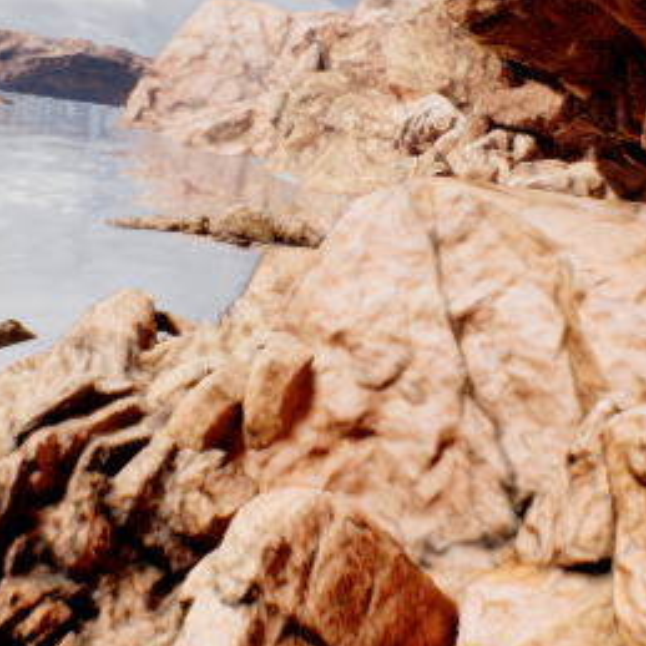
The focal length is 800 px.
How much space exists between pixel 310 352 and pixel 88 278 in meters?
30.9

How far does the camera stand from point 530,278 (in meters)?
15.8

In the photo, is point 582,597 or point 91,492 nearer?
point 582,597

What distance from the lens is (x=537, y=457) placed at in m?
15.5

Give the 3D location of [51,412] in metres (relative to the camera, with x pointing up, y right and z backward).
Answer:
(-1.75, -5.88, -18.05)

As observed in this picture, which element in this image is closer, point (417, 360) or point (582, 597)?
point (582, 597)

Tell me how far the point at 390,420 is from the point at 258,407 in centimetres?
286

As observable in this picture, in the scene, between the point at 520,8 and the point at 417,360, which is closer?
the point at 417,360

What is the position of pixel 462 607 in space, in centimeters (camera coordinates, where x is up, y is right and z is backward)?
(-448, 231, -1423)

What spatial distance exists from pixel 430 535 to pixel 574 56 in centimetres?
3781

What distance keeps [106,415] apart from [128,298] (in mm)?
5150

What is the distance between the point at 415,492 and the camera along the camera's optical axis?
1704cm

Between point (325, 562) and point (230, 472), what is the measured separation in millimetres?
5912

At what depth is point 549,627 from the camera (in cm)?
1306

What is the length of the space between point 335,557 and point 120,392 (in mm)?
8405

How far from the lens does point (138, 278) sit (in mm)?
47332

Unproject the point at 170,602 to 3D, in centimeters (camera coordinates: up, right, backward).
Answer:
(-542, -307, -1760)

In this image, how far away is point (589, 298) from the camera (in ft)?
46.6

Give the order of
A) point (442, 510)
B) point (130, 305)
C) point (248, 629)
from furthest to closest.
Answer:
point (130, 305)
point (442, 510)
point (248, 629)

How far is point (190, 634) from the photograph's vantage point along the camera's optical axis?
1239 cm

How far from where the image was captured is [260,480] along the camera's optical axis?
60.0ft

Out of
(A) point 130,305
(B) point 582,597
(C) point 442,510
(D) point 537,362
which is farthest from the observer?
(A) point 130,305

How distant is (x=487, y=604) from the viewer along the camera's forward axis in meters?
13.8
